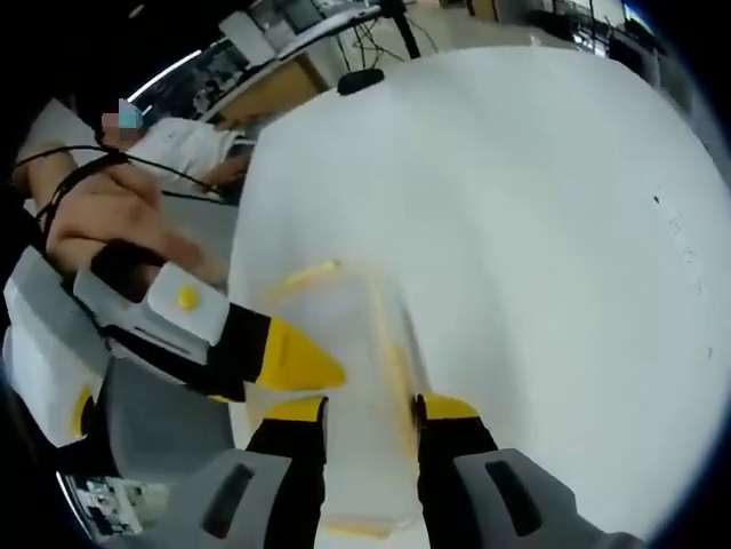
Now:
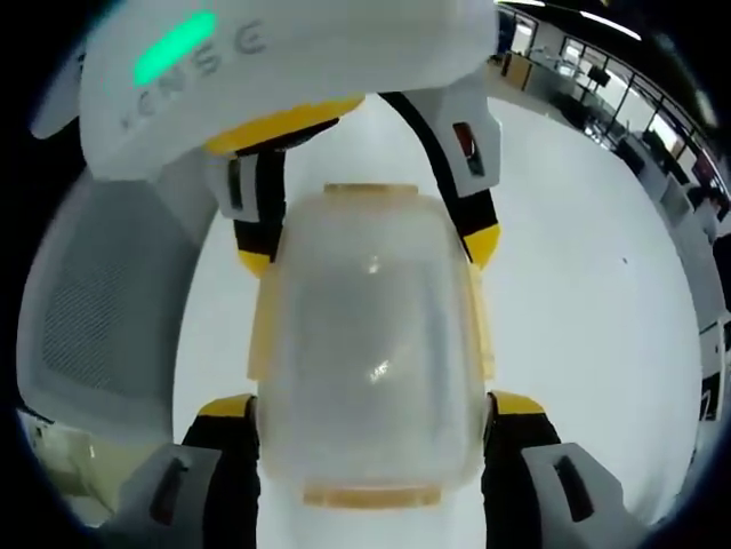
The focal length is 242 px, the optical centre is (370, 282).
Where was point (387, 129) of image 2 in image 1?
[346, 150]
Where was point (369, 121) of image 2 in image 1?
[328, 147]
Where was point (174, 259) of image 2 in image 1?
hidden
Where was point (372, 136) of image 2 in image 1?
[332, 166]
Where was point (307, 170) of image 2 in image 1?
[283, 232]
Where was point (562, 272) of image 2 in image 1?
[571, 258]
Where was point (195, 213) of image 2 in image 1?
hidden
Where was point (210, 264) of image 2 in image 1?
hidden
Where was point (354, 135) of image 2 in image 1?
[316, 172]
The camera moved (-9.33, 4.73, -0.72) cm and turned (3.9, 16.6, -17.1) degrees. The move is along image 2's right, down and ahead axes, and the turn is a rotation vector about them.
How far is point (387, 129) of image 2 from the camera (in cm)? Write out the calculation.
Match in image 1: (346, 150)
Lens distortion: too large to triangulate
Depth by eye ≈ 30.8 cm
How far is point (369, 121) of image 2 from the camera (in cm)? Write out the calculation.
Match in image 1: (328, 147)
Lens distortion: too large to triangulate
Depth by eye ≈ 32.0 cm
